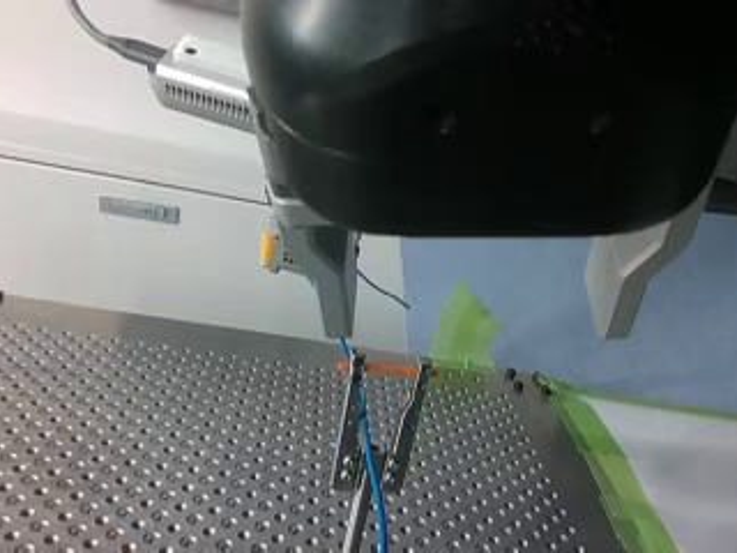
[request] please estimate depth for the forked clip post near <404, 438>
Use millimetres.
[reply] 295 millimetres
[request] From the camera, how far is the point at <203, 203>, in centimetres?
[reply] 112.2 centimetres
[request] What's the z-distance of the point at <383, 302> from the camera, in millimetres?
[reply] 1053 millimetres
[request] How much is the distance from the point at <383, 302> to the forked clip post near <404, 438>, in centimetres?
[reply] 75.9 centimetres
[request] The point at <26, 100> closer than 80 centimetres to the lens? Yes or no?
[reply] No
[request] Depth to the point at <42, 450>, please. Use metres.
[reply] 0.466 metres
